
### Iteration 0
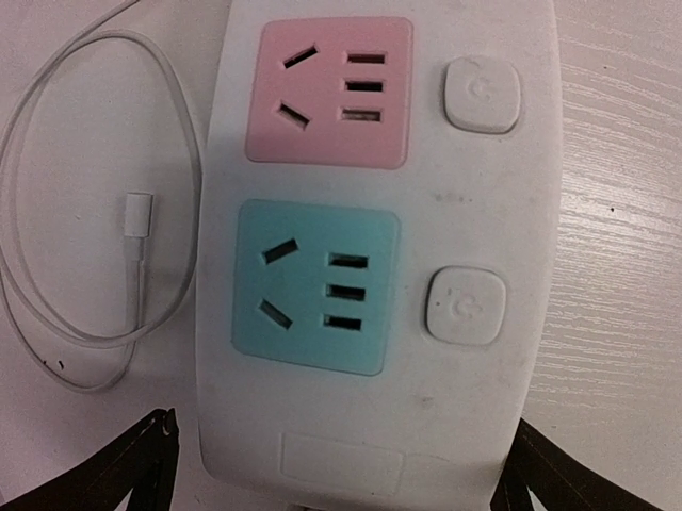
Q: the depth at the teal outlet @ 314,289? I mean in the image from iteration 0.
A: 6.8 centimeters.

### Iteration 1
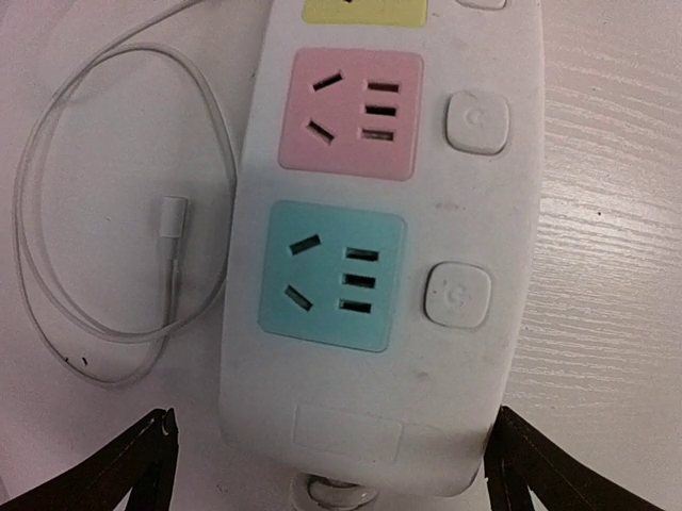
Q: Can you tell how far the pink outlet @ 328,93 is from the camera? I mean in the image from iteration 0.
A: 6.5 centimeters.
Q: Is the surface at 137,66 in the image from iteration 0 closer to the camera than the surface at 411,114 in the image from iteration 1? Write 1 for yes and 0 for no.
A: 0
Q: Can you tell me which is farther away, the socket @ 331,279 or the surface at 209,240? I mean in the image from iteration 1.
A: The surface at 209,240.
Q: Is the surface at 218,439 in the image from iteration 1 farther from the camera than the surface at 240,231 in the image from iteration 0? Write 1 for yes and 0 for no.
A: 1
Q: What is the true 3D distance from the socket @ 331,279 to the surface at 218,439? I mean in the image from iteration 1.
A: 9.8 centimeters.
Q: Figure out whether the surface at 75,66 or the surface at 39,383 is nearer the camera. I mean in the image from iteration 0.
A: The surface at 75,66.
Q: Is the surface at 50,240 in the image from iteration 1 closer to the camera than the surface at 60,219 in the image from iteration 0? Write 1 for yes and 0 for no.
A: 0
